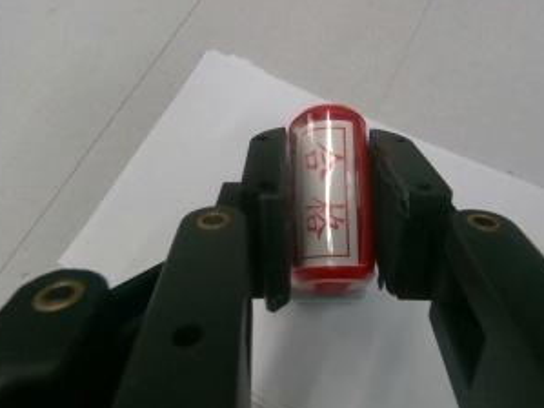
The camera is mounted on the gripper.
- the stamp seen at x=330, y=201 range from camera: 101 millimeters
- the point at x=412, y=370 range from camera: 125 millimeters
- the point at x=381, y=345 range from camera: 128 millimeters
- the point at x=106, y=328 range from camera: 65 millimeters
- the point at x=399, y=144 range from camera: 103 millimeters
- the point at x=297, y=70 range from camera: 164 millimeters
